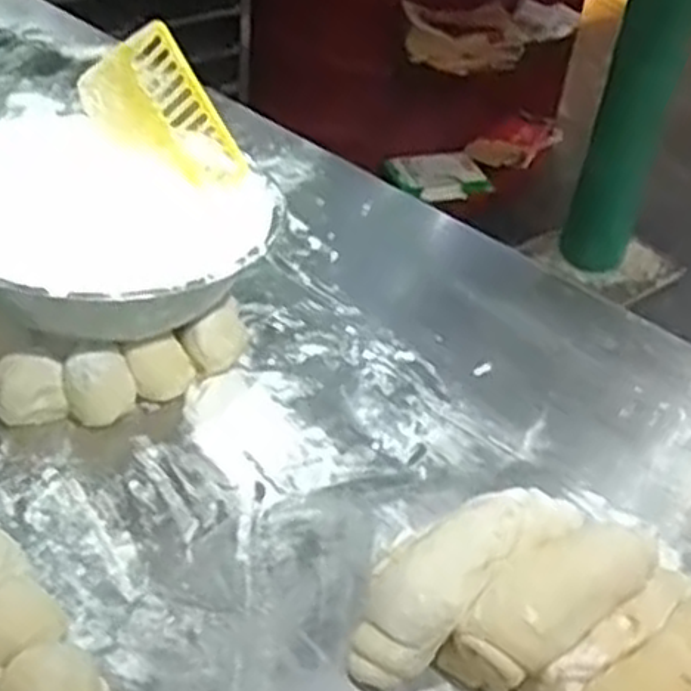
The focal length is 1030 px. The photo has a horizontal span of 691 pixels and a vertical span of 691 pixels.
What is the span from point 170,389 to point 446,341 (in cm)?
24.8

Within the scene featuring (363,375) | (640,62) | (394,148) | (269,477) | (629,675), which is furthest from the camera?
(394,148)

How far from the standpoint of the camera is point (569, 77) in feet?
8.705

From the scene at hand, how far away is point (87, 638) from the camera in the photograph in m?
0.621

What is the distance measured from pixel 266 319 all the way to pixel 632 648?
422 mm

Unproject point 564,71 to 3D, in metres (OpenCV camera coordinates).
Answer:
(0.538, -0.670, 2.649)

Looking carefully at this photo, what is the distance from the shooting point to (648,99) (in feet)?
7.254

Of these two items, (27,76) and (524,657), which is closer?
(524,657)

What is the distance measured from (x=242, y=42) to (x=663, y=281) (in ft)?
3.546

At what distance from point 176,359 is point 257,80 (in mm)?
1595

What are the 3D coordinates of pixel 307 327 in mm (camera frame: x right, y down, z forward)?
(-33, -15, 890)

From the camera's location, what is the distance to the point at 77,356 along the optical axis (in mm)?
755

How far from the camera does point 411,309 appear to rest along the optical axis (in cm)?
93.5

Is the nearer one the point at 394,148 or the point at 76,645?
the point at 76,645

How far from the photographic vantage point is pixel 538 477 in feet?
2.521

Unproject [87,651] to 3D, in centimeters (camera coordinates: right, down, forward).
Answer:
(-15.7, 18.7, 61.0)

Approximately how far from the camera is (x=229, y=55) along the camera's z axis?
2226 millimetres

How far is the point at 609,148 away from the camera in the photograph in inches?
89.40

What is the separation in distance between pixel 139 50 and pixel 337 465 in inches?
14.75

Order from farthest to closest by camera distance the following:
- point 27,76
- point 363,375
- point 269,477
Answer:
point 27,76, point 363,375, point 269,477

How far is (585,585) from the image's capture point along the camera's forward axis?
0.624m

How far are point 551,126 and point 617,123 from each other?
415mm
